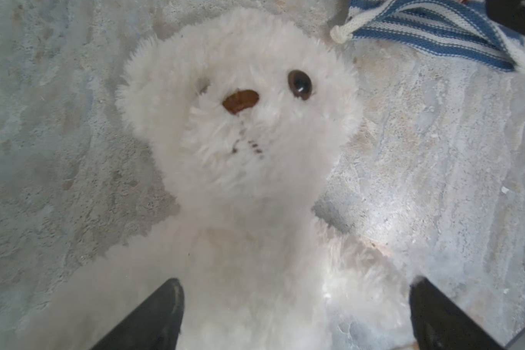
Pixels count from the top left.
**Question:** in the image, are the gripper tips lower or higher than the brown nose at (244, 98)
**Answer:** lower

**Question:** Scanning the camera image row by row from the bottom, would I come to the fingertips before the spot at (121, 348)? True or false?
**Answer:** false

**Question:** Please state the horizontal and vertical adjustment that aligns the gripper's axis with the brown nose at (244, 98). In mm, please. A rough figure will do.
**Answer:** left 21, up 53

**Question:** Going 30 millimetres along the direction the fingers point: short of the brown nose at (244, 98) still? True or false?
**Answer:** true

